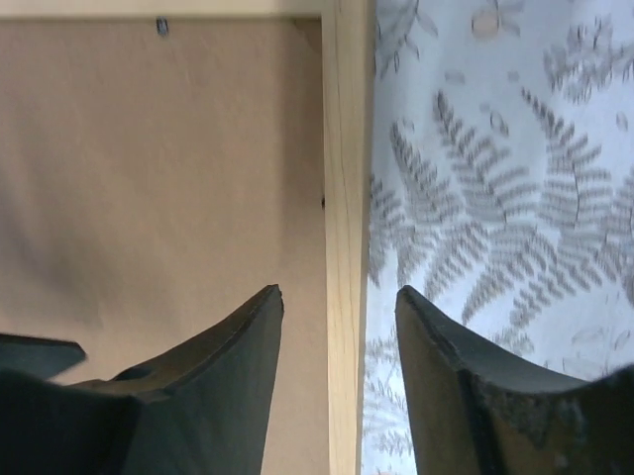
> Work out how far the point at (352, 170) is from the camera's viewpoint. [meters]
Somewhere near 0.164 meters.
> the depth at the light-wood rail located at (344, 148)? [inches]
It's roughly 6.3 inches from the lens.
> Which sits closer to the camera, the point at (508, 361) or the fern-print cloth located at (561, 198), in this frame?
The point at (508, 361) is closer.
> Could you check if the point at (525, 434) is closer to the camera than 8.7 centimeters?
Yes
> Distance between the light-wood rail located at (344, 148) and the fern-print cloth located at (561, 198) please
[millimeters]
Approximately 84 millimeters.
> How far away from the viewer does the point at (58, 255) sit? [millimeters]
I'd estimate 244 millimeters.
